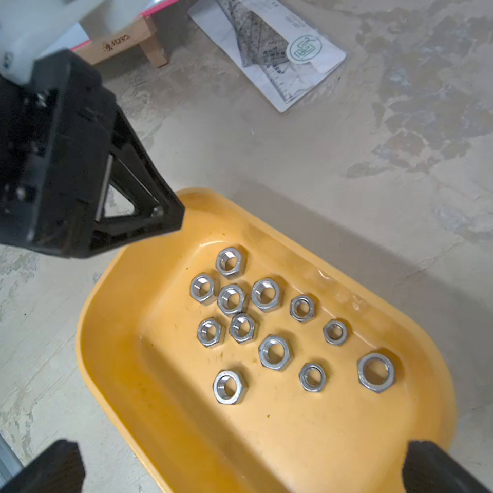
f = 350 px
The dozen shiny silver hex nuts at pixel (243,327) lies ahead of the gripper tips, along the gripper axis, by 7.0 inches.
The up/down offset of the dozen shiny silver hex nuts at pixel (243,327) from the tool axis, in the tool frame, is 3.3 inches down.
